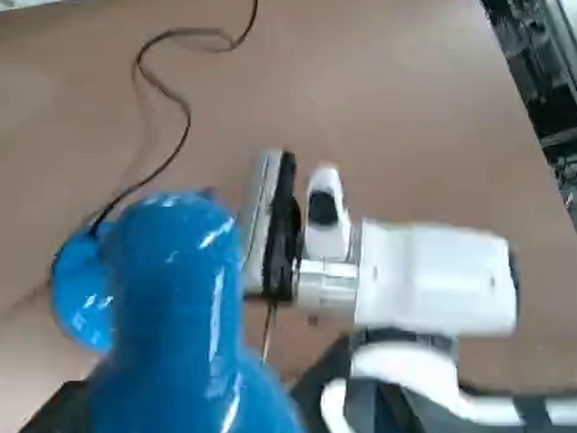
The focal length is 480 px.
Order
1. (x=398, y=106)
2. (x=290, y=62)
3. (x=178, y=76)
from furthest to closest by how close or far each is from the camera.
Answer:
(x=398, y=106) → (x=290, y=62) → (x=178, y=76)

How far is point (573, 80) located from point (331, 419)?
166.8cm

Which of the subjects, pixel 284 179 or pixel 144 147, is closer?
pixel 284 179

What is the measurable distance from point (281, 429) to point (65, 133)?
1.447 ft

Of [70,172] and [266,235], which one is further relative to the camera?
[70,172]

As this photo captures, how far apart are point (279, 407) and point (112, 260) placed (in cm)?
7.2

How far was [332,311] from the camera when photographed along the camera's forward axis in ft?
1.290

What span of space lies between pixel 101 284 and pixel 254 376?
358 millimetres

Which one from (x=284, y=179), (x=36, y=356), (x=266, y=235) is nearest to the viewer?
(x=266, y=235)

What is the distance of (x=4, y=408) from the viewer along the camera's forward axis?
39.6cm

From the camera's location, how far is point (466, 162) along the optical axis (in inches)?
40.72

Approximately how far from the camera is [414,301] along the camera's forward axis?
1.230 feet

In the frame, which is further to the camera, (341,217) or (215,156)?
(215,156)

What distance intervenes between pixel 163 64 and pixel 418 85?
22.30 inches

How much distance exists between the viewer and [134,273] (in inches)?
5.91

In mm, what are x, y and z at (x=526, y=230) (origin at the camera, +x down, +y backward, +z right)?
(34, -1147, 552)

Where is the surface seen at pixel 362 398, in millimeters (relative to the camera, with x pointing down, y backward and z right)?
(159, -417, 64)

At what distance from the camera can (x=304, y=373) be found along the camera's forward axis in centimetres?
62.1

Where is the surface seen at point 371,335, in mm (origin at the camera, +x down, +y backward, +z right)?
(105, -426, 72)

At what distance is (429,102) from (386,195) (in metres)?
0.282

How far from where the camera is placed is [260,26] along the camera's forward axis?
0.722 m

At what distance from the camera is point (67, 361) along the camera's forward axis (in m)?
0.439

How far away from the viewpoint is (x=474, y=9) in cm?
123.8
